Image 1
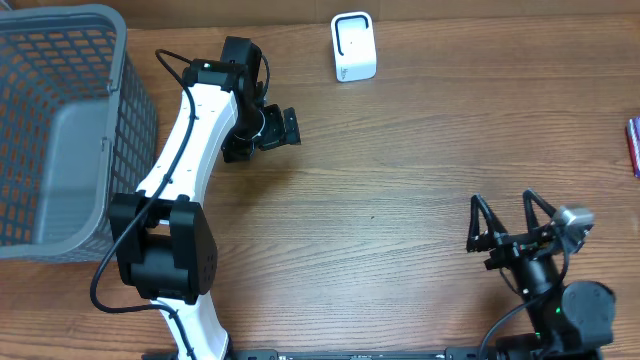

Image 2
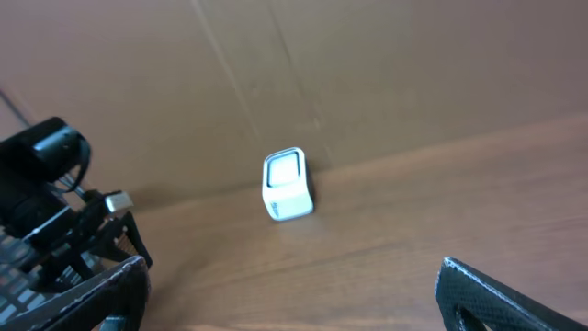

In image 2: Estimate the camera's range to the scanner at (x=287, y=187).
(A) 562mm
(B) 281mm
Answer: A
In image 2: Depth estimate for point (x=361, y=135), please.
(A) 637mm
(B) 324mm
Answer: A
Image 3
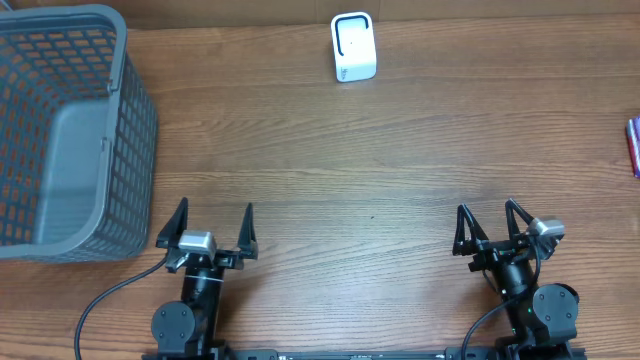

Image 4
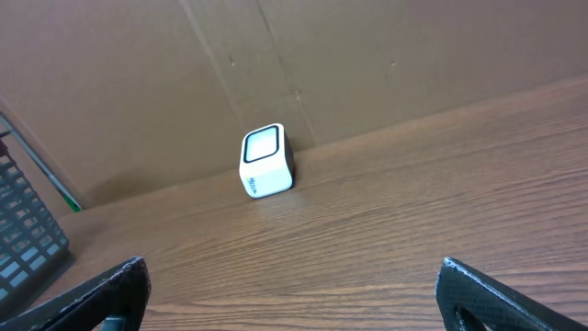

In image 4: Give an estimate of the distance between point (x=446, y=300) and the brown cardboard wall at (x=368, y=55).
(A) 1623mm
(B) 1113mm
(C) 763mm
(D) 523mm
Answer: D
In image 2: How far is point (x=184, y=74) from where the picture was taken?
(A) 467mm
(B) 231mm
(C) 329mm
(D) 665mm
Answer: D
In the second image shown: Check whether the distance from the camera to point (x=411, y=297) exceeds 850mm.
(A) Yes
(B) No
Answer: B
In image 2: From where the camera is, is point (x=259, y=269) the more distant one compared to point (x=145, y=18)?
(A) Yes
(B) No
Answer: B
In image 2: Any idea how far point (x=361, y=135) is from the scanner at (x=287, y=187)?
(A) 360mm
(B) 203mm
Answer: B
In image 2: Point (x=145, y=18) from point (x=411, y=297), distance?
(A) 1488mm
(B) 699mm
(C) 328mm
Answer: B
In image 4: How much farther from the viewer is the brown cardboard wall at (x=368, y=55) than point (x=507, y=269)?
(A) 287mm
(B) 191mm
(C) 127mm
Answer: A
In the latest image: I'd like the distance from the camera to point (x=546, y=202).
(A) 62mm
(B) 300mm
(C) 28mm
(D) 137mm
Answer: B
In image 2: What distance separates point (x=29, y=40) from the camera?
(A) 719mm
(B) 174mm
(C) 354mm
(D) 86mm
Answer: A
